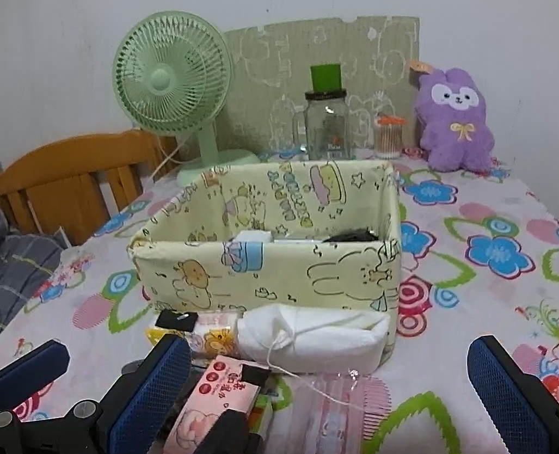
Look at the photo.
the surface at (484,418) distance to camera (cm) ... 16.0
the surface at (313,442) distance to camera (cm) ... 16.4
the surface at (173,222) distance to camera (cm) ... 29.0
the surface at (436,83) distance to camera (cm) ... 53.4
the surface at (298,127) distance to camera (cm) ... 70.3
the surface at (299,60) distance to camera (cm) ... 63.1
